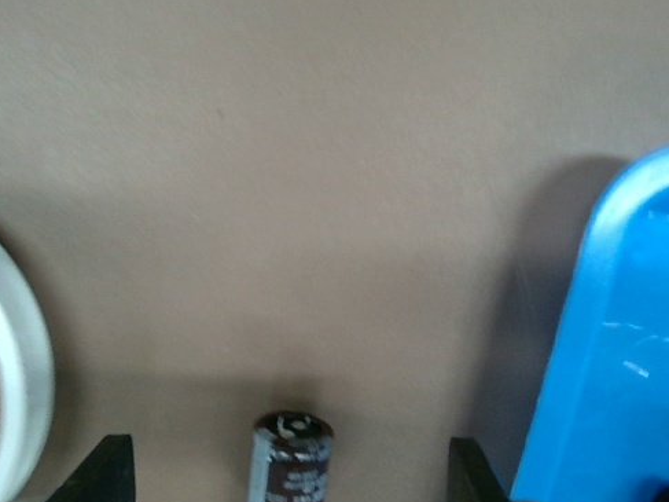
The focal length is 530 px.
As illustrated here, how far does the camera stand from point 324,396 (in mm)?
213

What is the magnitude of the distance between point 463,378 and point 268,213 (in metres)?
0.102

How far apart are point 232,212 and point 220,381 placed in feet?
0.221

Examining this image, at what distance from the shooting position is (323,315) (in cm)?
21.0

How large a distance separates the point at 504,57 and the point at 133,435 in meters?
0.207

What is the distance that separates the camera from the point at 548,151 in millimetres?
209

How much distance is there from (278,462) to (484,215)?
0.396 ft

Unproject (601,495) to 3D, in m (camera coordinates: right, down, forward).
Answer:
(0.112, 0.103, 0.221)

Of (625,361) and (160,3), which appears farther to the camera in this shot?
(625,361)

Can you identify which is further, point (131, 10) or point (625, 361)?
point (625, 361)

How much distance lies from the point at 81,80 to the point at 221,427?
144 millimetres

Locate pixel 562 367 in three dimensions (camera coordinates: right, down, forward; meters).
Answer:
(0.078, 0.040, 0.182)

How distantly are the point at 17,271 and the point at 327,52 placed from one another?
0.142 metres

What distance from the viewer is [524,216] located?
211 mm

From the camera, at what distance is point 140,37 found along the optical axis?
7.73 inches

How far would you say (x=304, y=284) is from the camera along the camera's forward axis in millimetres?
208

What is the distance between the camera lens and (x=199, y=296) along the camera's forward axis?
0.676 ft

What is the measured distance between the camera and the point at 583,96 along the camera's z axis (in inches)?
8.19

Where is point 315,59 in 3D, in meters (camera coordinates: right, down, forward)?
(-0.007, -0.071, 0.201)

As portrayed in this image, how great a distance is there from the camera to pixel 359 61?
0.662 feet
